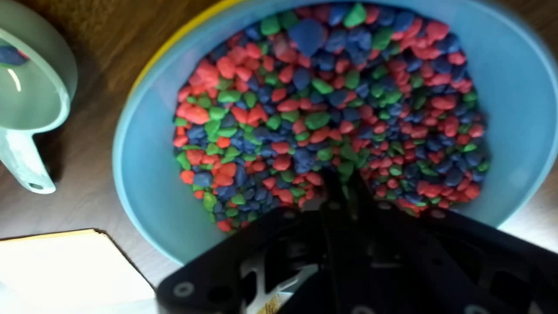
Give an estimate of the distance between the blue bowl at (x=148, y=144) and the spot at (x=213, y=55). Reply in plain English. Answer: I get 4.5 cm.
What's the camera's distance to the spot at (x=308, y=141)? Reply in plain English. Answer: Somewhere near 14.5 cm.
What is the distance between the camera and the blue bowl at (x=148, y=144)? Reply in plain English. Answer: Roughly 12.8 cm from the viewpoint.
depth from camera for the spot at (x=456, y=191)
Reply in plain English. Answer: 16.3 cm, roughly.
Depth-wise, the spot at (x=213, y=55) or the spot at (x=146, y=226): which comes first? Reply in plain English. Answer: The spot at (x=213, y=55) sits closer.
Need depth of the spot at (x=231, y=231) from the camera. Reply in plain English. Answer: Approximately 18.7 cm.
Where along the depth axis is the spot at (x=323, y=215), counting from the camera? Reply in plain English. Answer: The camera is 12.0 cm from the spot at (x=323, y=215).
